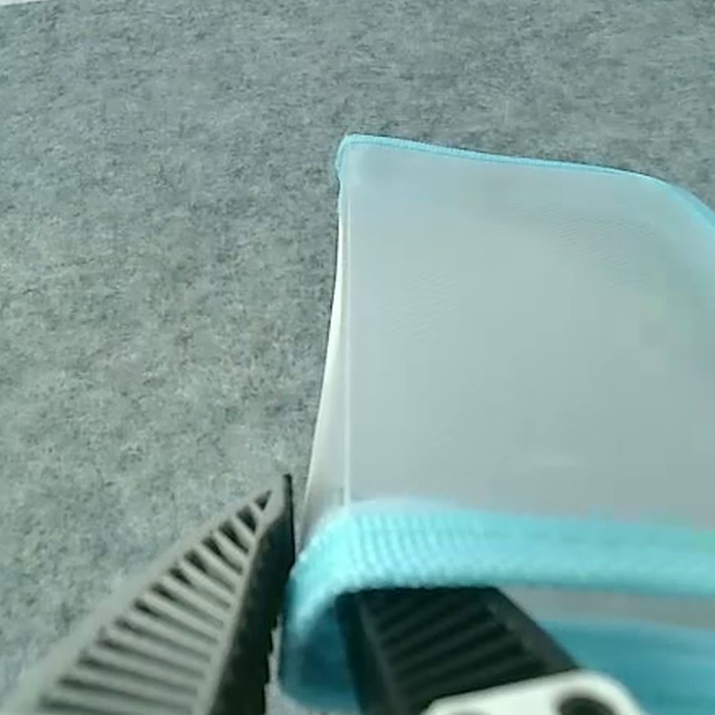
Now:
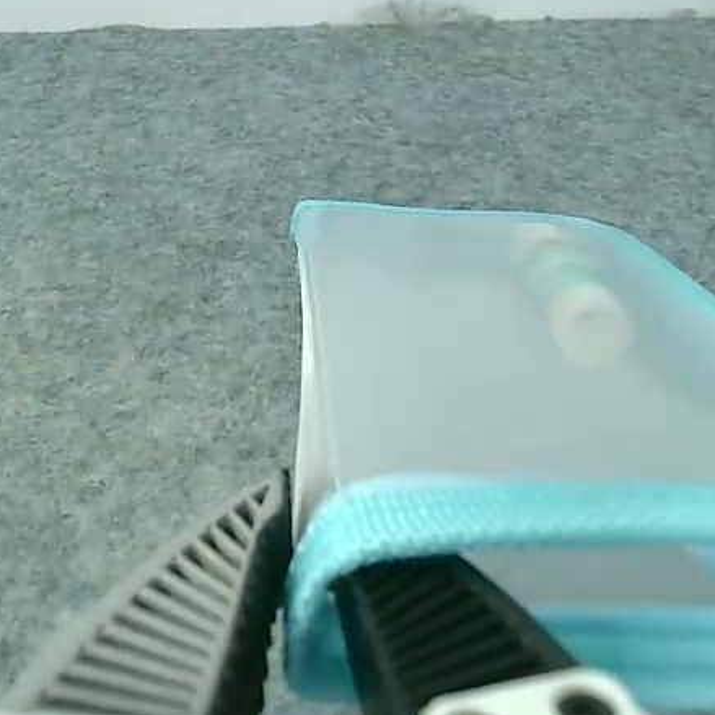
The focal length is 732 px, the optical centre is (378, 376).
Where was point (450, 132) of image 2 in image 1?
[454, 61]
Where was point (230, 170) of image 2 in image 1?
[233, 124]
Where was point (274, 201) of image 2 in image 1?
[281, 152]
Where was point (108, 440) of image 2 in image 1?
[141, 407]
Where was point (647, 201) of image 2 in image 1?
[664, 111]
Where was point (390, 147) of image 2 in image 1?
[393, 83]
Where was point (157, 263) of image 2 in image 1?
[170, 227]
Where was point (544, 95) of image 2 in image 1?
[550, 9]
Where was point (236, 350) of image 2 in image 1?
[257, 308]
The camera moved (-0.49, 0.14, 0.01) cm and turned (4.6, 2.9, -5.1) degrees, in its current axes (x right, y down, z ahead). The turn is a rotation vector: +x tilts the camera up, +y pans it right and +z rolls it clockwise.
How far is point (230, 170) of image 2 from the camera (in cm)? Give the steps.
In image 1: (233, 124)
Lens distortion: small
Without the rotation = (233, 124) rotated by (-4.6, -2.9, 5.1) degrees = (218, 173)
Parallax in x = 218 - 230 = -12 px
Pixels from centre = 218 - 378 = -160 px
Depth = (focal length * move right - pixels from centre * move ahead) / parallax = (732 * (-0.49) - (-160) * 0.01) / (-12) = (-358.68 - (-1.6)) / (-12) = -357.08 / (-12) = 29.8 cm
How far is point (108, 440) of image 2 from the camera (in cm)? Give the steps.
In image 1: (141, 407)
Lens distortion: small
Without the rotation = (141, 407) rotated by (-4.6, -2.9, 5.1) degrees = (93, 444)
Parallax in x = 93 - 108 = -15 px
Pixels from centre = 93 - 378 = -285 px
Depth = (focal length * move right - pixels from centre * move ahead) / parallax = (732 * (-0.49) - (-285) * 0.01) / (-15) = (-358.68 - (-2.85)) / (-15) = -355.83 / (-15) = 23.7 cm
